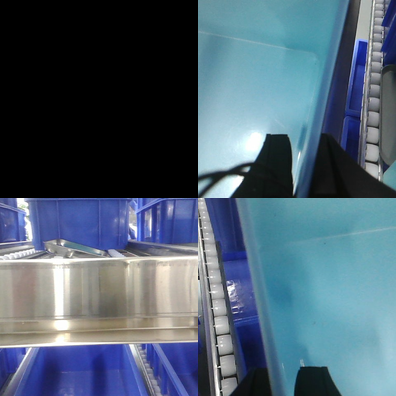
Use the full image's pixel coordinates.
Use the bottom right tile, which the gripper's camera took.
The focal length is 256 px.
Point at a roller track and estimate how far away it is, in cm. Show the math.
Position in the image: (218, 323)
Opposite edges: (206, 302), (228, 300)
Size in the image = sqrt((228 - 206)**2 + (302 - 300)**2) = 22 px
Physical size ~ 3.9 cm
Depth = focal length * physical size / size in the image = 256 * 3.9 / 22 = 45.4 cm
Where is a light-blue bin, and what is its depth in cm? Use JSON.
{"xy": [357, 301], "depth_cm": 21.0}
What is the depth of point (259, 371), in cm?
10.5
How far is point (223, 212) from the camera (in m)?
0.465
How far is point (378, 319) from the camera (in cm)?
20.9
